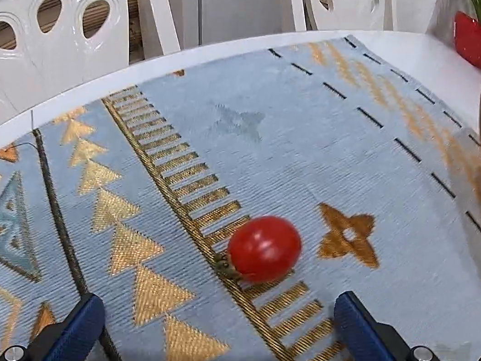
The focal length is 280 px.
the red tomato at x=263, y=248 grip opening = 3.0 cm
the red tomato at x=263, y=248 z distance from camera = 10.8 cm
